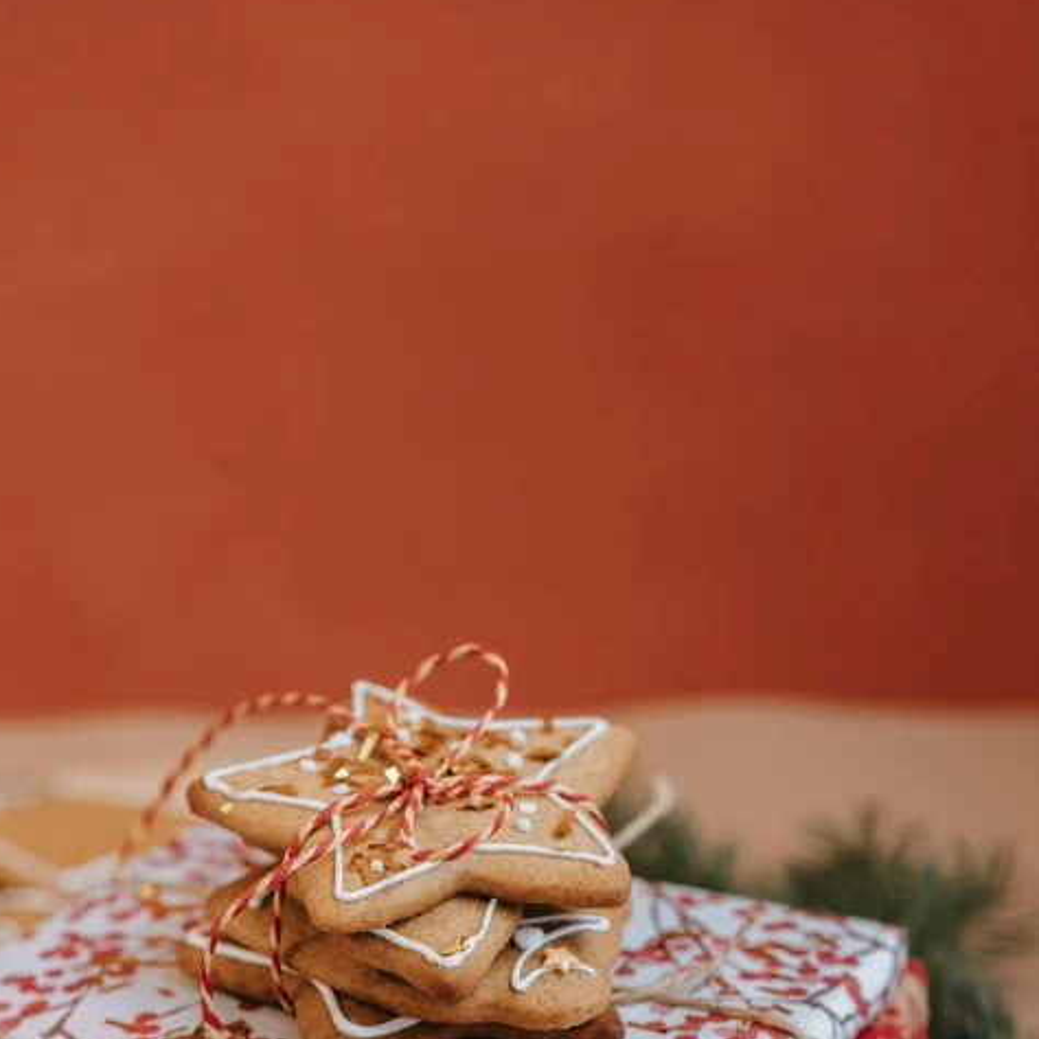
Operator: Find the distance between the star-shaped gingerbread cookie at (386, 866) and the camera. I need it in metres. Leave out the unit.
Robot: 0.529
Operator: Is the separation between the stack of cookies at (430, 917) and the camera under 0.3m?
Robot: no
Operator: What's the camera depth reading for the surface at (176, 906) in metres? Leave out the unit.
Robot: 0.640
Operator: Please tell me whether the surface at (470, 796) or the surface at (972, 1029) is farther from the camera.
Robot: surface at (972, 1029)
Operator: Please tell me the depth of the surface at (860, 991) as seen from the camera. I need it in metres. Leave out the unit.
Robot: 0.588
Operator: how far apart the stack of cookies at (430, 917) and the star-shaped gingerbread cookie at (386, 866)
I need it in metres. Leave out the unit.
Robot: 0.014
